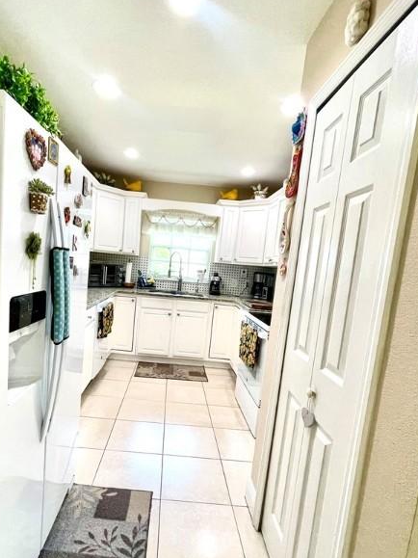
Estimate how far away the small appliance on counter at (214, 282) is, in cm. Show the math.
Endpoints: (216, 272), (214, 295)
Real span ≈ 36.4 cm
Span in the image = √((216 - 214)² + (295 - 272)²) = 23 px
Focal length ≈ 290 px
Distance from the camera = focal length · real span / span in the image = 290 · 36.4 / 23 = 459.0 cm
